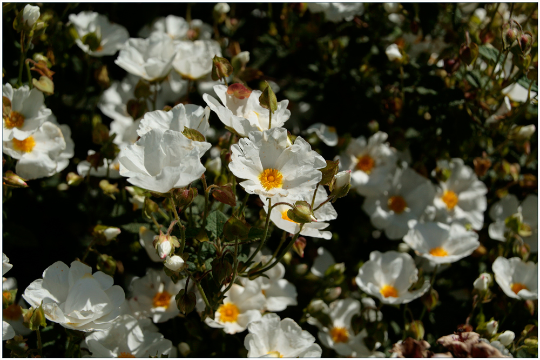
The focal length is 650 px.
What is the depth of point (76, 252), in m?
0.41
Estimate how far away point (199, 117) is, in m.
0.33
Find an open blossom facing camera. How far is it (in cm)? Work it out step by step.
Location: (76, 297)
Edge pixels: (28, 286), (119, 307)
Apparent size = √((119 − 28)² + (307 − 286)²) = 93 px
Actual size ≈ 4.8 cm
Distance from the camera = focal length × actual size ÷ apparent size = 650 × 4.8 ÷ 93 = 33.5 cm
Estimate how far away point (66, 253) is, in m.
0.41
